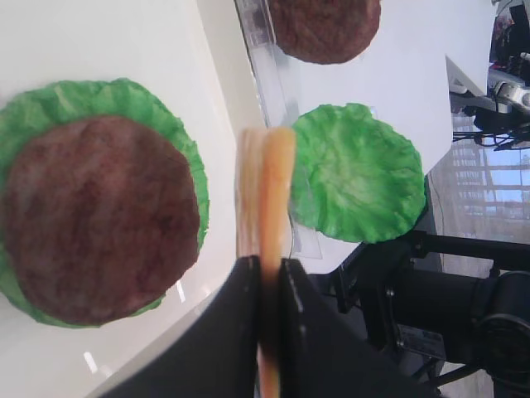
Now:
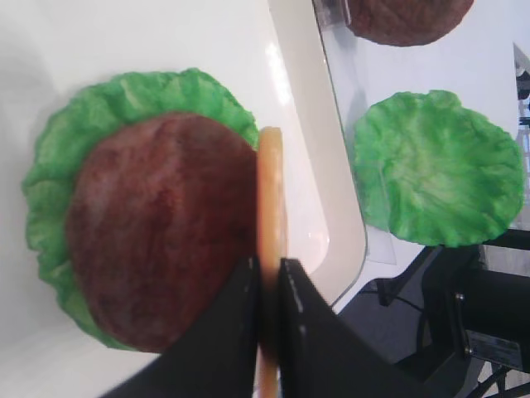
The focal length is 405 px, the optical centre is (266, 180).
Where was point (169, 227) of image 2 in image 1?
[93, 214]
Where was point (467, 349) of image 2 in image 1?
[398, 342]
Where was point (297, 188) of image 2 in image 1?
[230, 189]
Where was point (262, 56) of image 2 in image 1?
[195, 69]
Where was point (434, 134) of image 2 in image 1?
[352, 142]
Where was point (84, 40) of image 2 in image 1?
[23, 50]
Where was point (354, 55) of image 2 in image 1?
[288, 71]
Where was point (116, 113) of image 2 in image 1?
[50, 115]
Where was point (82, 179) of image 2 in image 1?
[14, 170]
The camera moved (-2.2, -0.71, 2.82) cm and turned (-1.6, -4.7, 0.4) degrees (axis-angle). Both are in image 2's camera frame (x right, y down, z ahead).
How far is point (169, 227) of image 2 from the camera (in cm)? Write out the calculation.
Same point in image 1: (93, 214)
Lens distortion: small
Without the rotation = (93, 214) rotated by (1.6, 4.7, -0.4) degrees = (132, 203)
Shift in x = 132 - 169 = -37 px
Pixels from centre = 132 - 266 = -134 px
Depth = (focal length * move right - pixels from centre * move ahead) / shift = (405 * (-2.2) - (-134) * 2.82) / (-37) = (-891 - (-377.88)) / (-37) = -513.12 / (-37) = 13.9 cm
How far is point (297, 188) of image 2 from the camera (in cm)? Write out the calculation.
Same point in image 1: (230, 189)
Lens distortion: small
Without the rotation = (230, 189) rotated by (1.6, 4.7, -0.4) degrees = (263, 178)
Shift in x = 263 - 297 = -34 px
Pixels from centre = 263 - 266 = -3 px
Depth = (focal length * move right - pixels from centre * move ahead) / shift = (405 * (-2.2) - (-3) * 2.82) / (-34) = (-891 - (-8.46)) / (-34) = -882.54 / (-34) = 26.0 cm
